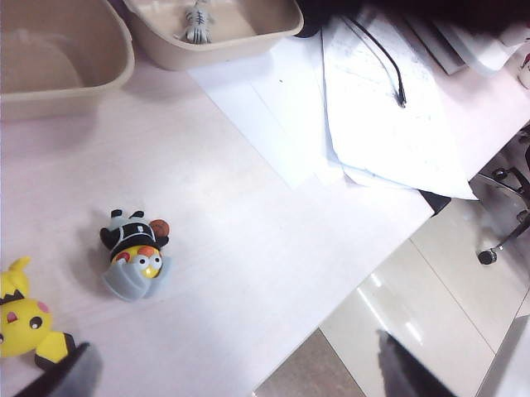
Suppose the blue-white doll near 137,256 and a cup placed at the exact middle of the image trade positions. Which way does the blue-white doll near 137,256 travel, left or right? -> Right
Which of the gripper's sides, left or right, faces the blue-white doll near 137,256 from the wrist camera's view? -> Left
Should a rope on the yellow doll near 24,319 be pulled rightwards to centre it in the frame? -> Yes
